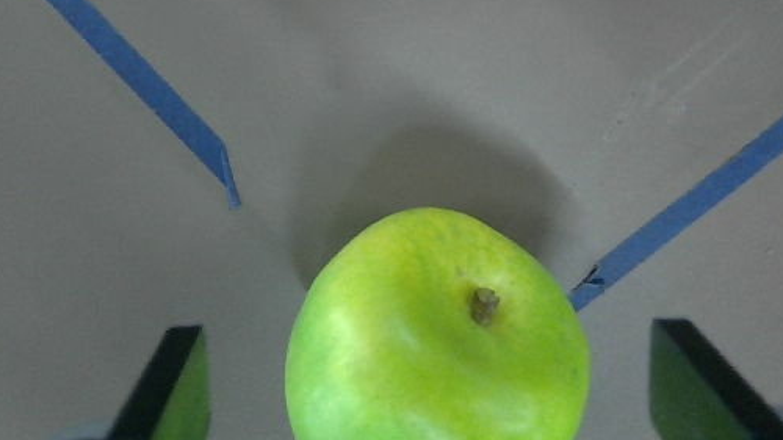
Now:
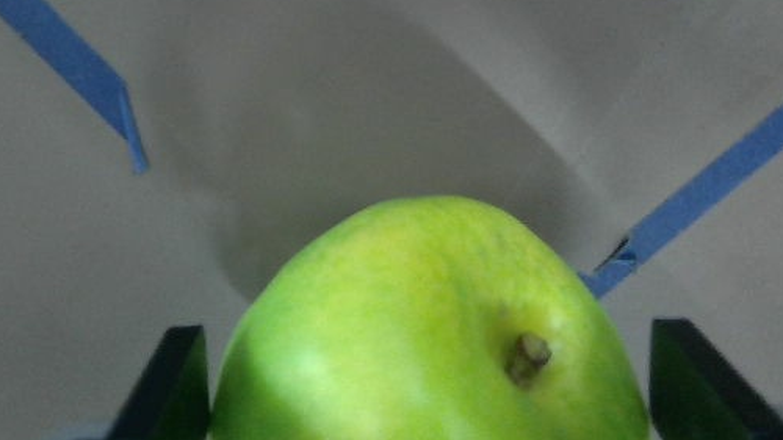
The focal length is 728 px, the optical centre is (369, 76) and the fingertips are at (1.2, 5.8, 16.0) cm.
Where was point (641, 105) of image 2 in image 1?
[605, 166]
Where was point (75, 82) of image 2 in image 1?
[191, 144]
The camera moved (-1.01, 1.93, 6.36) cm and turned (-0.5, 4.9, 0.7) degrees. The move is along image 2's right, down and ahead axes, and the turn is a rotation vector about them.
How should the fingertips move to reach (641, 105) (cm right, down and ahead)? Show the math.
In image 1: (605, 166)
Lens distortion: small
Corrected for the turn = (605, 166) rotated by (0.5, -4.9, -0.7) degrees = (539, 155)
Parallax in x = 539 - 641 = -102 px
Pixels from centre = 539 - 369 = 170 px
Depth = (focal length * move right - pixels from centre * move ahead) / parallax = (728 * (-1.01) - 170 * 6.36) / (-102) = (-735.28 - 1081.2) / (-102) = -1816.48 / (-102) = 17.8 cm
Right of the camera = (x - centre x) * depth / focal length = (641 - 369) * 17.8 / 728 = 6.7 cm
Down from the camera = (y - centre y) * depth / focal length = (105 - 76) * 17.8 / 728 = 0.7 cm
From the fingertips = (right, down, depth) - fingertips = (6.7, 0.7, 17.8) - (1.2, 5.8, 16.0) = (5.5, -5.1, 1.8) cm
If I closed now, would that point be between the fingertips? no
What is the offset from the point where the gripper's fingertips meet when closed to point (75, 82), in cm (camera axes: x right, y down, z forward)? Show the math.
In image 1: (191, 144)
Lens distortion: small
Corrected for the turn = (191, 144) rotated by (0.5, -4.9, -0.7) degrees = (124, 142)
Parallax in y = 142 - 82 = 60 px
Pixels from centre = 142 - 76 = 66 px
Depth = (focal length * move down - pixels from centre * move ahead) / parallax = (728 * 1.93 - 66 * 6.36) / 60 = (1405.04 - 419.76) / 60 = 985.28 / 60 = 16.4 cm
Right of the camera = (x - centre x) * depth / focal length = (75 - 369) * 16.4 / 728 = -6.6 cm
Down from the camera = (y - centre y) * depth / focal length = (82 - 76) * 16.4 / 728 = 0.1 cm
From the fingertips = (right, down, depth) - fingertips = (-6.6, 0.1, 16.4) - (1.2, 5.8, 16.0) = (-7.8, -5.7, 0.4) cm
If I closed now, would that point be between the fingertips? no
